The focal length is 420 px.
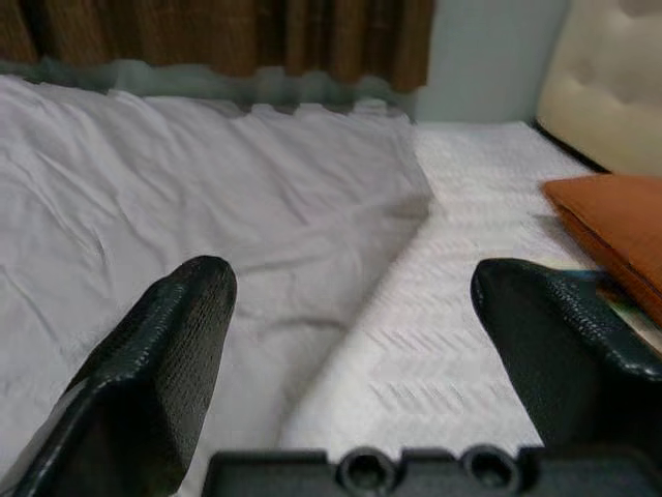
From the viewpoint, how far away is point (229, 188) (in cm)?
72.7

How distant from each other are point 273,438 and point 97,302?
26.0cm

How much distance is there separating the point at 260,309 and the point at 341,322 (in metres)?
0.089

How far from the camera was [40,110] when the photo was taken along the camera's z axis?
0.903m

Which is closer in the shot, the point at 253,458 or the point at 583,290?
the point at 253,458

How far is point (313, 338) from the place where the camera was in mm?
419

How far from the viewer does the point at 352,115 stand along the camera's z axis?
1065 millimetres

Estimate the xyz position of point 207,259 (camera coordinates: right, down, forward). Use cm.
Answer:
(-2.9, 0.3, 9.9)

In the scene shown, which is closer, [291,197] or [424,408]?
[424,408]

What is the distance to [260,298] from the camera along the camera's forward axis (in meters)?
0.443

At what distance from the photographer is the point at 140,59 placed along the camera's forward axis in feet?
3.409

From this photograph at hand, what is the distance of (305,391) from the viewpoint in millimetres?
407

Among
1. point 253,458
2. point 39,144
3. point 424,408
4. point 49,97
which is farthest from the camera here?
point 49,97

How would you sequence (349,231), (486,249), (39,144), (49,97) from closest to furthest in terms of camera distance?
(349,231)
(486,249)
(39,144)
(49,97)

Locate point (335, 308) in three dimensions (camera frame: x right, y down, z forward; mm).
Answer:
(5, 67, 450)

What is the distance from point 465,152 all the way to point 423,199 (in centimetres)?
33.7

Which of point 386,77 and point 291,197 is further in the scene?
point 386,77

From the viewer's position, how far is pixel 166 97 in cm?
106.3

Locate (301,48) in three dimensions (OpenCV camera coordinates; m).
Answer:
(-0.068, -0.454, 0.956)

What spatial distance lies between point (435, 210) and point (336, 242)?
284 mm

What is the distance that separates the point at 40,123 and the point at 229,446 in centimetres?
84.2

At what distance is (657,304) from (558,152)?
24.40 inches

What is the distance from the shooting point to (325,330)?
0.433 meters
